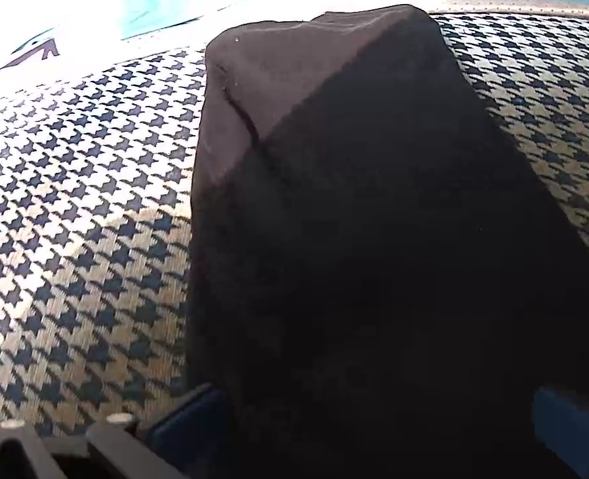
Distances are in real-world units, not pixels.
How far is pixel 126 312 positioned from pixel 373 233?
154 millimetres

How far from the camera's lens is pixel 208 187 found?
32.6 centimetres

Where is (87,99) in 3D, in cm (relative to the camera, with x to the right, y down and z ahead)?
(-21.9, -14.4, 46.7)

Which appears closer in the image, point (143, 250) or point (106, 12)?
point (143, 250)

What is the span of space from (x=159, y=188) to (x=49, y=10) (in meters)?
0.345

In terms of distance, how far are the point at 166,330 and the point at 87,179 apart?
179 millimetres

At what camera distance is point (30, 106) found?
48.3 centimetres

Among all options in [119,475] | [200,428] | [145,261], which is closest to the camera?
[119,475]

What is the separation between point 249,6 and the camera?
1.658ft

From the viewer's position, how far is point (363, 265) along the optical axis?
0.272m

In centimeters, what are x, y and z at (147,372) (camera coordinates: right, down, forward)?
(-8.0, 6.8, 24.8)

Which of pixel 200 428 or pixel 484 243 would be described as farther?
pixel 484 243

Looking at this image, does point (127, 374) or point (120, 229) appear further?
point (120, 229)

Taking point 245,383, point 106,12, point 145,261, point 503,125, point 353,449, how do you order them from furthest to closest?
point 106,12
point 503,125
point 145,261
point 245,383
point 353,449

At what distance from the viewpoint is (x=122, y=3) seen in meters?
0.498

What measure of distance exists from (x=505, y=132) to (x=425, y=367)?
0.681 ft

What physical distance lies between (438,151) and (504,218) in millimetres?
74

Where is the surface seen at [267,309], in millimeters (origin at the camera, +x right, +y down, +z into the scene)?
(-15, 36, 258)

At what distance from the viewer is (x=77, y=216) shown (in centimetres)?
34.7

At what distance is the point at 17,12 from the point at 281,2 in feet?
1.092

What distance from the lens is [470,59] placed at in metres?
0.416

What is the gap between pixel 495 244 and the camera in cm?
26.8

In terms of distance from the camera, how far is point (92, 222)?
13.40 inches
